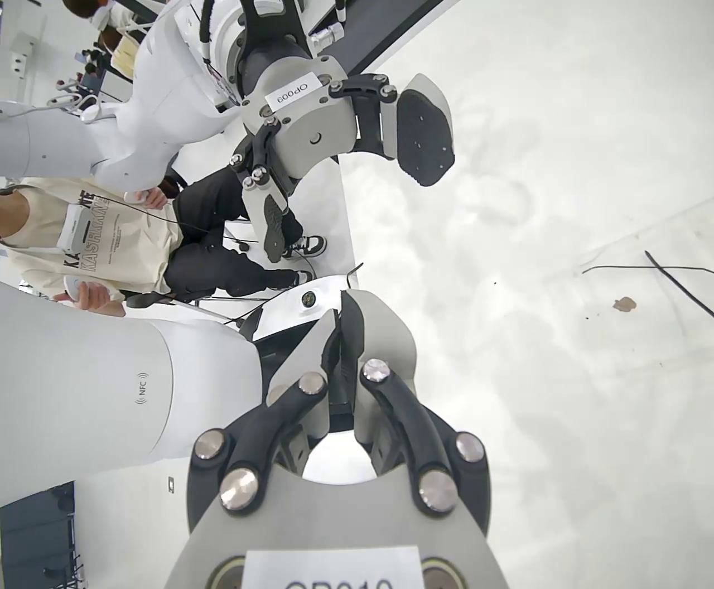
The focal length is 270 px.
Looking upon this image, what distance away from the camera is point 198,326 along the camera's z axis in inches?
17.38

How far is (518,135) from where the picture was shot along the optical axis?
0.844 feet

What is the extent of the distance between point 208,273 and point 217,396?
1.706ft

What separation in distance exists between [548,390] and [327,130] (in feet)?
0.88

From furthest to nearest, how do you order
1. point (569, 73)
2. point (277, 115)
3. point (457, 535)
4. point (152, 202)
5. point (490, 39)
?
point (152, 202) > point (490, 39) > point (569, 73) > point (277, 115) > point (457, 535)

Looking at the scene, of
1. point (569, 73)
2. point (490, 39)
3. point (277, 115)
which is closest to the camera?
point (277, 115)

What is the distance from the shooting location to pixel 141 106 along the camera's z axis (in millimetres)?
282

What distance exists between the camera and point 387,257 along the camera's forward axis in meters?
0.34

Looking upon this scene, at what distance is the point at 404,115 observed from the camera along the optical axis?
0.470 ft

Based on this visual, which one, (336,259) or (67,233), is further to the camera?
(336,259)

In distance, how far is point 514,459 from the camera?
22.4 cm

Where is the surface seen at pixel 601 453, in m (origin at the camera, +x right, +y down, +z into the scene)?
(0.195, 0.126, 0.188)

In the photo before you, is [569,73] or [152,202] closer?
[569,73]

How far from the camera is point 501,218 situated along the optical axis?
0.26 meters

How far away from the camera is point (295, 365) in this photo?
0.299 ft

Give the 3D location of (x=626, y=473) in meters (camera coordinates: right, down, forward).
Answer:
(0.207, 0.137, 0.176)

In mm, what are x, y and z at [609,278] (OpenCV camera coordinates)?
(211, -10, 201)

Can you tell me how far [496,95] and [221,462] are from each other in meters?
0.38

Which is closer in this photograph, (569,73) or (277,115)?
(277,115)

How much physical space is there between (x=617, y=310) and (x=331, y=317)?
23.4 cm

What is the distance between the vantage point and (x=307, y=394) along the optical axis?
78 mm

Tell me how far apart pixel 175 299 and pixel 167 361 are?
0.70 m

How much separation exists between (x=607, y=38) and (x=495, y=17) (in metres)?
0.13
